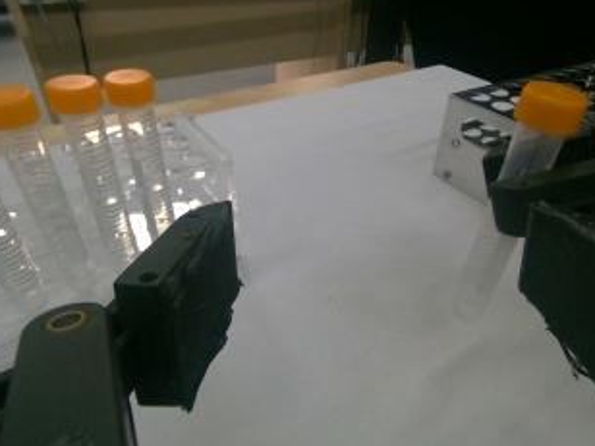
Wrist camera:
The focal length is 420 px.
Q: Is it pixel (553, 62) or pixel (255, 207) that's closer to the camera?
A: pixel (255, 207)
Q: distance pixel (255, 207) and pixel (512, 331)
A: 19.6 centimetres
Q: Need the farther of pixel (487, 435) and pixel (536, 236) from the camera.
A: pixel (487, 435)
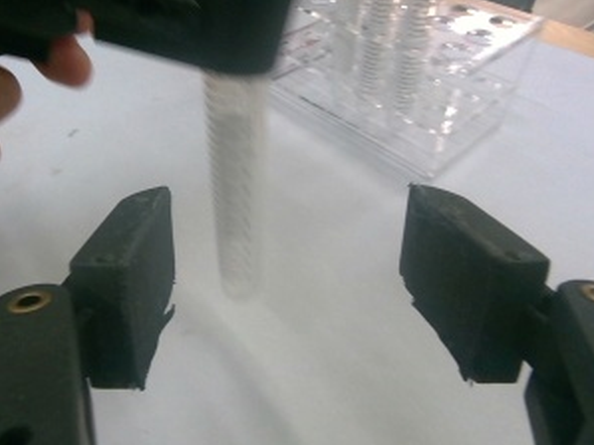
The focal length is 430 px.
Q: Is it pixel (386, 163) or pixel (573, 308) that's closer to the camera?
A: pixel (573, 308)
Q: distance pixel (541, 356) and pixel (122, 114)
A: 30.1 centimetres
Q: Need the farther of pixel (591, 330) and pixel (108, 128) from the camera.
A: pixel (108, 128)
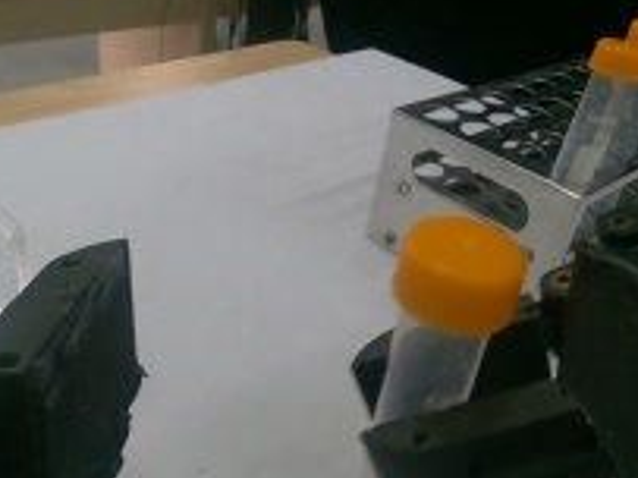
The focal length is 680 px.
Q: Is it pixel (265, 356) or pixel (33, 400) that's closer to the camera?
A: pixel (33, 400)
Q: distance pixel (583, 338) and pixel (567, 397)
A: 2.9 centimetres
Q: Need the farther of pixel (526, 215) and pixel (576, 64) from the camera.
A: pixel (576, 64)
